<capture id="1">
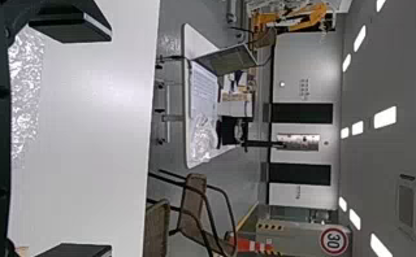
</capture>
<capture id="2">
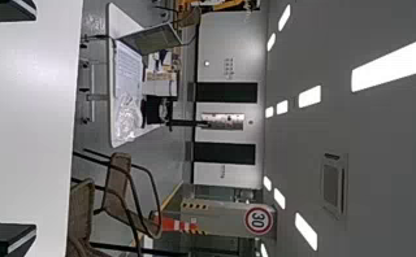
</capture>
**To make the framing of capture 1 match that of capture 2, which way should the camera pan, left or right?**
right

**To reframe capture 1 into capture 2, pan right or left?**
right

